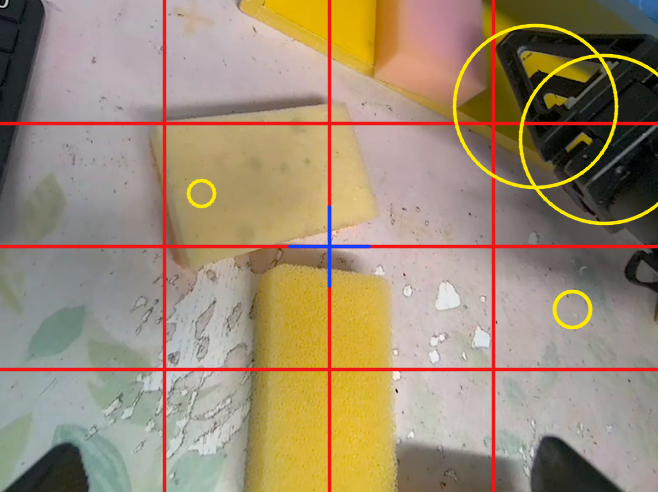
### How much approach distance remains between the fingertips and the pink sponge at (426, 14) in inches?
10.0 inches

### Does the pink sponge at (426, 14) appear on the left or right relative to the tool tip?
right

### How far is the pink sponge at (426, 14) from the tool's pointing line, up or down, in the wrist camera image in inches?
2.1 inches up

